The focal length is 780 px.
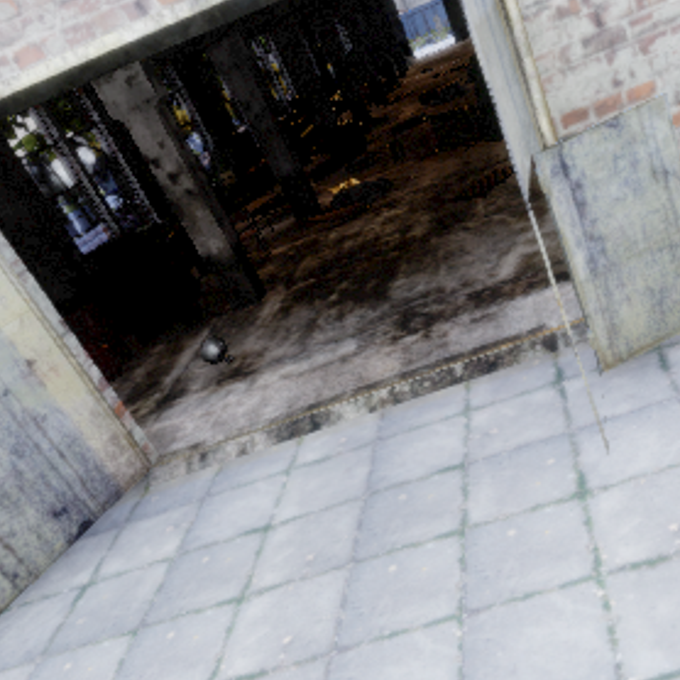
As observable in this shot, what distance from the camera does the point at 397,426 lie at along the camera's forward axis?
325 inches

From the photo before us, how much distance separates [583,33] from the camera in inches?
290

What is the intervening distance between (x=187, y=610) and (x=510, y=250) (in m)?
7.08

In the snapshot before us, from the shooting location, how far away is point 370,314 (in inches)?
460

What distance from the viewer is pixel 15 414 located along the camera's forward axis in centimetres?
879

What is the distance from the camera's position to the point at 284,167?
20.1 meters

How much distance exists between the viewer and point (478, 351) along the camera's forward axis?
349 inches

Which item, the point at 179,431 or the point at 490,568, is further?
the point at 179,431

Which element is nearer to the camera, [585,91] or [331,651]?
[331,651]

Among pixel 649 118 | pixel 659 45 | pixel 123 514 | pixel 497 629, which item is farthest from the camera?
pixel 123 514

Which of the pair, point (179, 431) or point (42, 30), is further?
point (179, 431)

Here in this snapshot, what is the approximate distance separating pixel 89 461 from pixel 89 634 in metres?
2.43

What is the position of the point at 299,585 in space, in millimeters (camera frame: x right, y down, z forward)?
(-321, 2041, 6415)

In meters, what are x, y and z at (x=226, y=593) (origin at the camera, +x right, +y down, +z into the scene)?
(-0.95, 2.21, 6.83)

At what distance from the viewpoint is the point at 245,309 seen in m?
14.9

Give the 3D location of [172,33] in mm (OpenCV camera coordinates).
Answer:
(-2238, -4331, 13514)

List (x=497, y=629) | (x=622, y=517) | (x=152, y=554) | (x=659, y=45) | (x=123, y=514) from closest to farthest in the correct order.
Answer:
(x=497, y=629), (x=622, y=517), (x=659, y=45), (x=152, y=554), (x=123, y=514)

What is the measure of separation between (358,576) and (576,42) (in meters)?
5.11

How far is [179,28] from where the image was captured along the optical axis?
1347 centimetres

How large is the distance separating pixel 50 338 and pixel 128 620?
11.2 feet

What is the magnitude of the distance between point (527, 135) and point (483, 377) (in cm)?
280

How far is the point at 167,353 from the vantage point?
1440 cm

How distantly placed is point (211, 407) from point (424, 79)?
32.1 m
